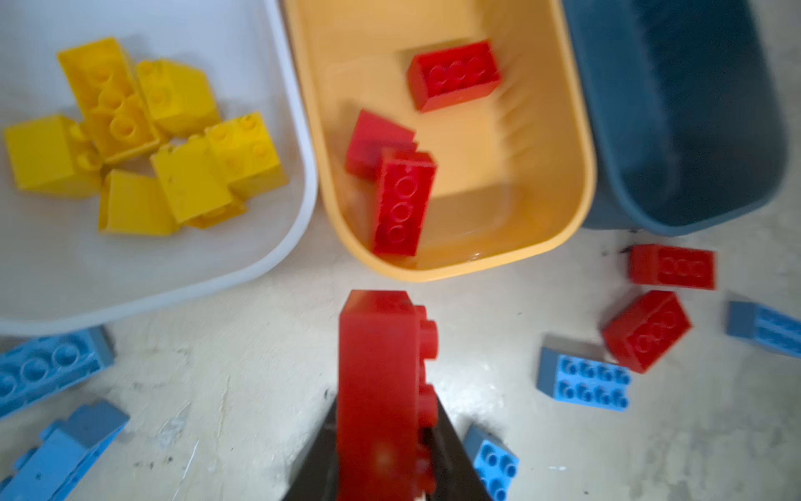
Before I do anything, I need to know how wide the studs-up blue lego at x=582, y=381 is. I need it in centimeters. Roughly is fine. 3 centimeters
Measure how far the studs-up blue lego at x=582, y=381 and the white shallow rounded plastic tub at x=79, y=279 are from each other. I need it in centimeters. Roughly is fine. 35 centimeters
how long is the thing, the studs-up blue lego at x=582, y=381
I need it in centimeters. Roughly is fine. 7 centimeters
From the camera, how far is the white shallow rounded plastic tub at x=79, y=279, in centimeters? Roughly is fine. 17 centimeters
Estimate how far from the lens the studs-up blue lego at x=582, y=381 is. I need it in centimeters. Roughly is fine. 21 centimeters
